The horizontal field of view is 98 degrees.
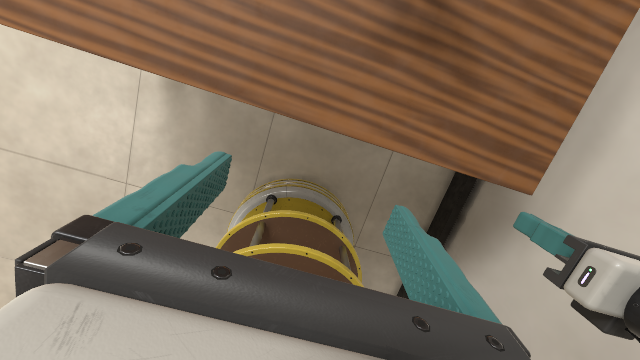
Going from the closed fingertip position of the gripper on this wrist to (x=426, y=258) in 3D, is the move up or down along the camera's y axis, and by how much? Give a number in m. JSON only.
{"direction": "down", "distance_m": 0.026}

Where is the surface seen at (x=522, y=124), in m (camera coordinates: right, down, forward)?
(0.419, -0.115, 0.577)

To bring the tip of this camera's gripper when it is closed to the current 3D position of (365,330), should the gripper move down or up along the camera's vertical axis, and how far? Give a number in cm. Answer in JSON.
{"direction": "down", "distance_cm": 2.3}

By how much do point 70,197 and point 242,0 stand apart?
4.823 ft

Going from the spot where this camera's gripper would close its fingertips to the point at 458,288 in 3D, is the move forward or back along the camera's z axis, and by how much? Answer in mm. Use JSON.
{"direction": "back", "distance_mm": 74}

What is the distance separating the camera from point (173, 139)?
131.5 cm

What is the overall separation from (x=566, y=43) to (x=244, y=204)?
1.123 metres

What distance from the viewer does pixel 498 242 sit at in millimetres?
1090

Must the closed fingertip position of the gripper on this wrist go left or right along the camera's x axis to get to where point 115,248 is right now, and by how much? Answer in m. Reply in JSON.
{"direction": "left", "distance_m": 0.039}

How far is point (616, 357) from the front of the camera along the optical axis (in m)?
0.658

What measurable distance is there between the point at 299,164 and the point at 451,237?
0.833 metres

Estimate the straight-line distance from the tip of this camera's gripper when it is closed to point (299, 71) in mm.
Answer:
413

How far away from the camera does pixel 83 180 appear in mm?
1360

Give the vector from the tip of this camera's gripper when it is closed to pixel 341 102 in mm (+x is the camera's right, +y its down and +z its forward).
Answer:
(49, -165, 368)

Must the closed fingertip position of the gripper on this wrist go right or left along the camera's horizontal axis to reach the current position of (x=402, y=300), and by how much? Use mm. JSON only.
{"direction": "right", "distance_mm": 28}

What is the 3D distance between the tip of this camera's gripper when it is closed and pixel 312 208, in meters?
1.044

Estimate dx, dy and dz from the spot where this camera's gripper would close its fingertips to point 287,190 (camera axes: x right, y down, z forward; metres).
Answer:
(-0.134, 0.034, 1.018)

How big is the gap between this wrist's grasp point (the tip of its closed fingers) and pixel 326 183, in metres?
1.217

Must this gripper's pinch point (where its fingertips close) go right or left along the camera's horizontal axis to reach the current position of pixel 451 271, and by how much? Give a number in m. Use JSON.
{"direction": "right", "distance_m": 0.064}

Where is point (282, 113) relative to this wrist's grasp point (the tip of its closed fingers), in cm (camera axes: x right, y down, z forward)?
(-6.9, -14.3, 37.1)
